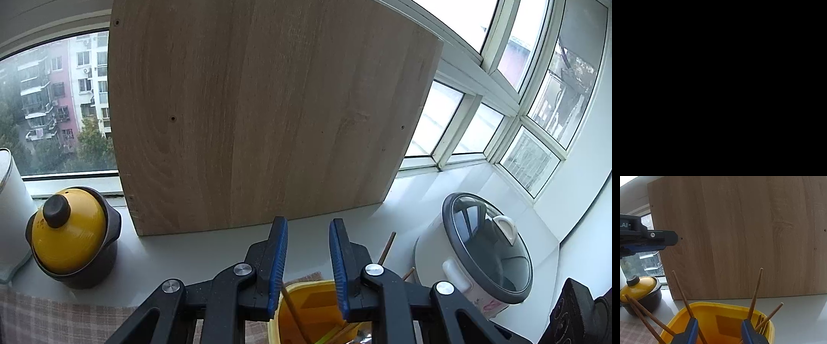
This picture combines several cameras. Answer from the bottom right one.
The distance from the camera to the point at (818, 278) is 14.6 in.
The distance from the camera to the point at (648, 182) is 14.9 in.
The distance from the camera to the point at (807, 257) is 14.2 in.
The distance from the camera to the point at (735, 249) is 15.3 in.
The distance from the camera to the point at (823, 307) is 13.2 in.
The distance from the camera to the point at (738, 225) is 14.4 in.
